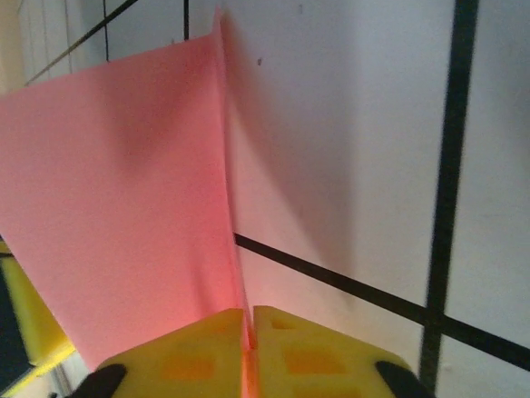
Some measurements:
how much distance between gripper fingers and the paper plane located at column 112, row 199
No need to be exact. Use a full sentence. The distance separating the paper plane located at column 112, row 199 from the fingertips is 6 cm.
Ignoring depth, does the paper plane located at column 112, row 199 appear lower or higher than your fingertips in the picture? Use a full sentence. In the picture, the paper plane located at column 112, row 199 appears higher than the fingertips.
